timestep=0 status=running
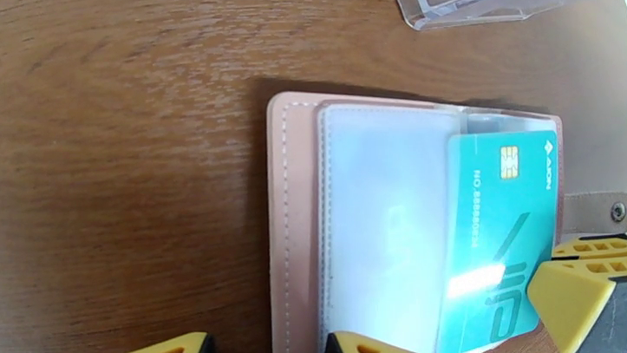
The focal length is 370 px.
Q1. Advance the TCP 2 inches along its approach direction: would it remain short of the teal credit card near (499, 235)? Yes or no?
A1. No.

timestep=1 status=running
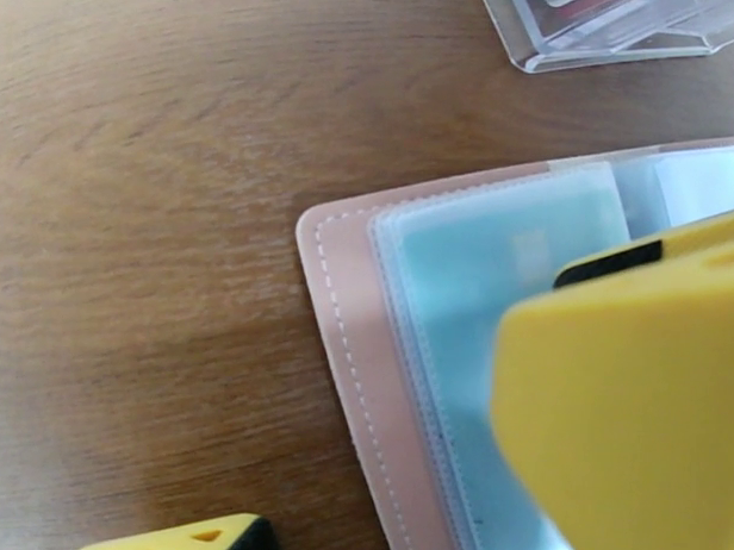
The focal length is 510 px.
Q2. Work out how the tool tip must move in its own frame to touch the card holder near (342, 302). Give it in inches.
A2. 0.8 left, 1.5 up, 1.0 forward

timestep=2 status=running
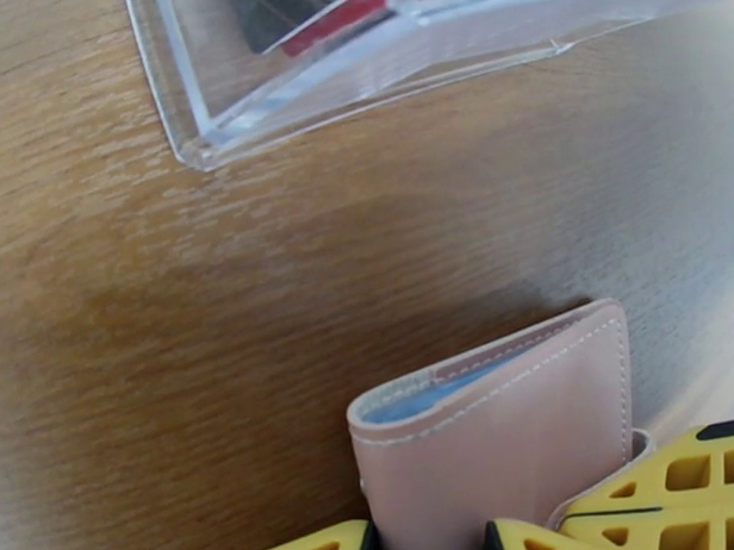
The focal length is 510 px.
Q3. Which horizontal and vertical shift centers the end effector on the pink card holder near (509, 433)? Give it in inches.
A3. 0.4 right, 0.8 up

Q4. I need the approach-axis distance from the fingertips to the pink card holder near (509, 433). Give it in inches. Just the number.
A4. 0.3

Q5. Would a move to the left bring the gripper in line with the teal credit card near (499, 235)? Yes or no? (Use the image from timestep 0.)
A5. No.

